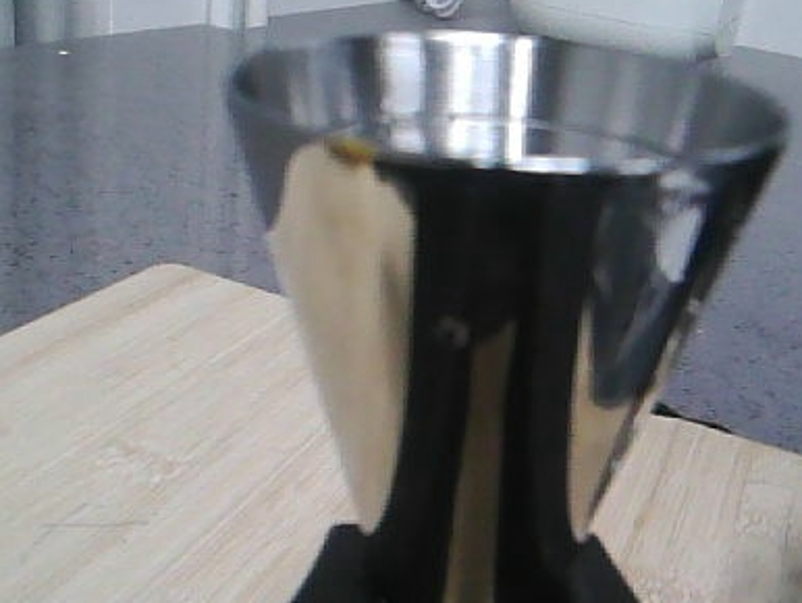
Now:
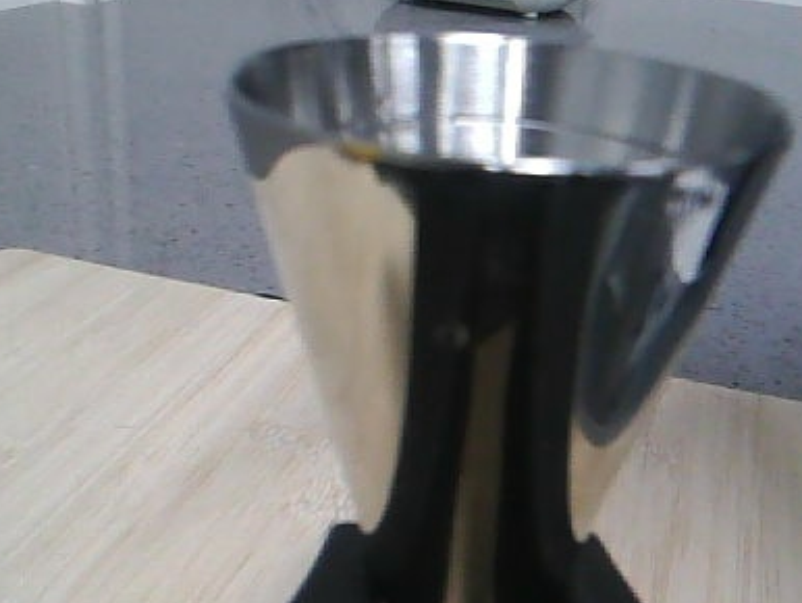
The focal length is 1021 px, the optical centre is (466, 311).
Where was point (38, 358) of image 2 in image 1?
[197, 374]
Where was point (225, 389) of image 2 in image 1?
hidden
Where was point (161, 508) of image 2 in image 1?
[312, 536]
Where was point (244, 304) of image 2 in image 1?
hidden
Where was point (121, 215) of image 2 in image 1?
[265, 238]
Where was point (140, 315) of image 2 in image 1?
[290, 340]
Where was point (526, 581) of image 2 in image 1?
on the gripper
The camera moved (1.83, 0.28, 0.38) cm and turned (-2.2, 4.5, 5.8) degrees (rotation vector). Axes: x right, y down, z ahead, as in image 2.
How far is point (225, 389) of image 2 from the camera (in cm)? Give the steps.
In image 1: hidden, so can't triangulate
Depth by eye ≈ 26.3 cm
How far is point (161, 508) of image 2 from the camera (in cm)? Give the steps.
In image 1: (312, 536)
Lens distortion: small
Corrected for the turn = (312, 536) rotated by (2.2, -4.5, -5.8) degrees = (252, 517)
Shift in x = 252 - 161 = 91 px
Pixels from centre = 252 - 466 = -214 px
Depth = (focal length * move right - pixels from centre * move ahead) / shift = (1021 * 1.83 - (-214) * 0.38) / 91 = (1868.43 - (-81.32)) / 91 = 1949.75 / 91 = 21.4 cm
